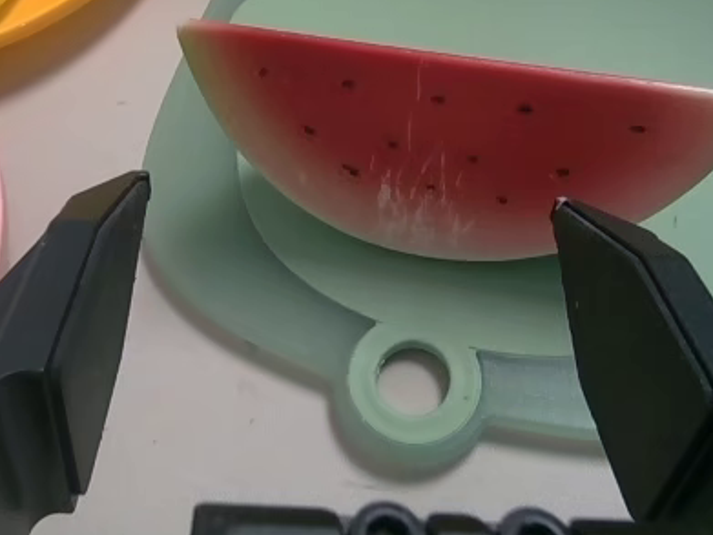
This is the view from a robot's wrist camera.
Operator: Give an estimate of the overall length of the watermelon. No need to be exact. Answer in a sentence.
Robot: The object referred to as the watermelon is roughly 0.11 metres long.
